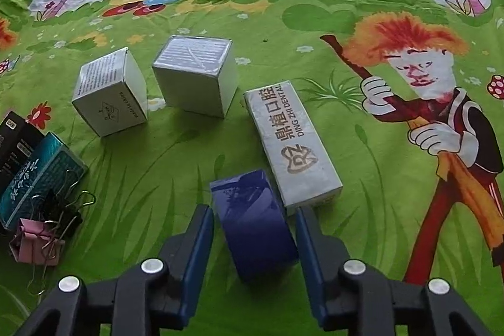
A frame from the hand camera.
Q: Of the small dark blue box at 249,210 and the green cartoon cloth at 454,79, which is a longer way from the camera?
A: The green cartoon cloth, it's more distant.
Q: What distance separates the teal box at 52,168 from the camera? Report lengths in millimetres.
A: Roughly 142 millimetres from the viewpoint.
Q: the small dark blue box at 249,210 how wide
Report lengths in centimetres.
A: About 2.6 centimetres.
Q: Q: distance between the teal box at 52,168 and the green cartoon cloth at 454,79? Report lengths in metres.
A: Straight line: 0.299 metres.
